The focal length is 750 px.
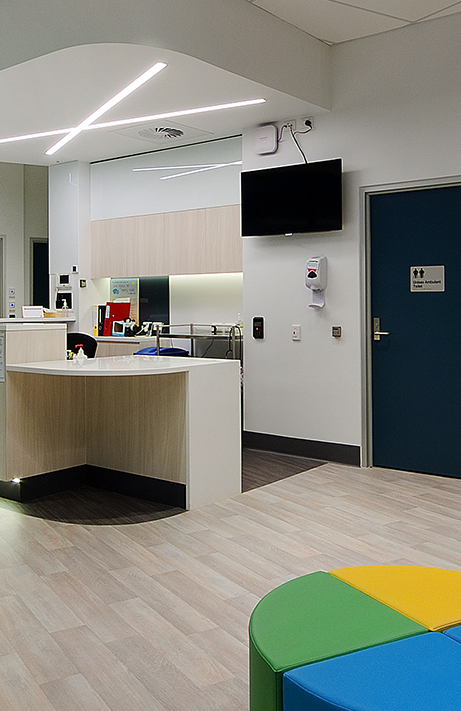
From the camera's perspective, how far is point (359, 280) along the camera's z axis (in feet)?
20.7

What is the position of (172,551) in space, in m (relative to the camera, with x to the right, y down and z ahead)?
(-0.32, 1.06, 4.22)

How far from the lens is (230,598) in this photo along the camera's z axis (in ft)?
11.7

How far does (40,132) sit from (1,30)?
2020 mm

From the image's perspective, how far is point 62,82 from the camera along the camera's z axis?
547 centimetres

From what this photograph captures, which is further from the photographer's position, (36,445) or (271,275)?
(271,275)

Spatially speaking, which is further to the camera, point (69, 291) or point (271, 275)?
point (69, 291)

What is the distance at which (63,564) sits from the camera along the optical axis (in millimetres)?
4025

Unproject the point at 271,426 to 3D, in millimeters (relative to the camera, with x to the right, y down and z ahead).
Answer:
(375, 636, 7090)

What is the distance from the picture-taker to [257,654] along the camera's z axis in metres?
1.95

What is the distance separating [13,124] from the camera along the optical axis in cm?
682

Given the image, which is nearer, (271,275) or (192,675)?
(192,675)

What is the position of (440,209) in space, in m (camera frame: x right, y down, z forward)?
(1.64, -1.16, 5.84)

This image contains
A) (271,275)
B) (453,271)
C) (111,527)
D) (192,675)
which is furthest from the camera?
(271,275)

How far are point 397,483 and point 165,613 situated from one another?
287 cm

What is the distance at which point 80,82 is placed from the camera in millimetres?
5480

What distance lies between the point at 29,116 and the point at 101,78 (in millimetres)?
1402

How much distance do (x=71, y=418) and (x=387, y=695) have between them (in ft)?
13.7

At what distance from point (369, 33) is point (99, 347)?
4.25 meters

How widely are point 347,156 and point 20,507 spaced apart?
150 inches

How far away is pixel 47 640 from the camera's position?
316cm

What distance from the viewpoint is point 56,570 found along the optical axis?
3.94 m

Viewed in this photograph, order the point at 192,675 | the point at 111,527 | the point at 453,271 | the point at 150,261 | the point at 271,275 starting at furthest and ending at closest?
the point at 150,261 → the point at 271,275 → the point at 453,271 → the point at 111,527 → the point at 192,675
